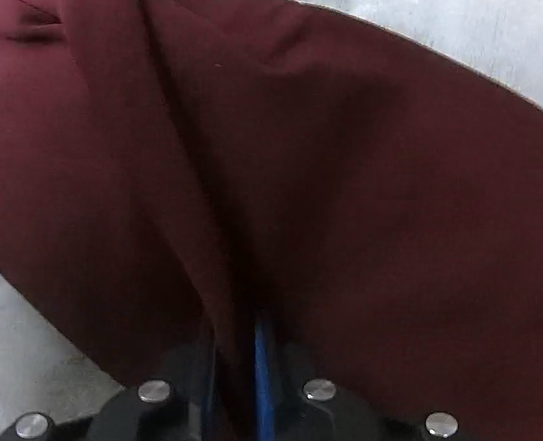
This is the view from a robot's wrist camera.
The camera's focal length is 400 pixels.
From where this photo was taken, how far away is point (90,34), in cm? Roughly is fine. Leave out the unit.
17

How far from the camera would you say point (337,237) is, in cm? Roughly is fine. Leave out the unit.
14

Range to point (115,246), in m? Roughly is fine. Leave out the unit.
0.15

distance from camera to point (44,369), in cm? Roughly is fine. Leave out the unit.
13

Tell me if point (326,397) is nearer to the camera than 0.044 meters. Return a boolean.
false

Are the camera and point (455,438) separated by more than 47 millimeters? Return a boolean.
true

